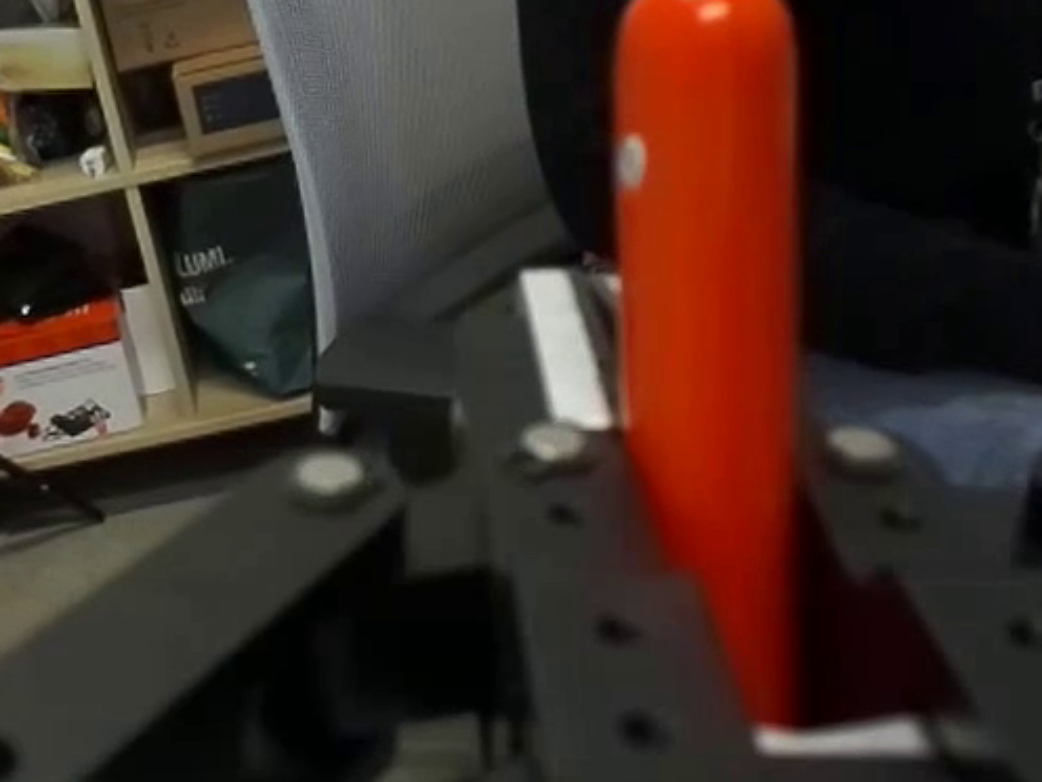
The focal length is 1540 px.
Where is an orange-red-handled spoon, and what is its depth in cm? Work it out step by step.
Pixel: (711, 286)
Edge pixels: (620, 345), (799, 345)
Span in the image = 799 − 620 = 179 px
Physical span ≈ 1.4 cm
Depth = focal length × physical span ÷ span in the image = 1540 × 1.4 ÷ 179 = 12.0 cm
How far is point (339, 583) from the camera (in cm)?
10.9
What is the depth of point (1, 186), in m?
2.108
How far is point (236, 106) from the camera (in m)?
2.006
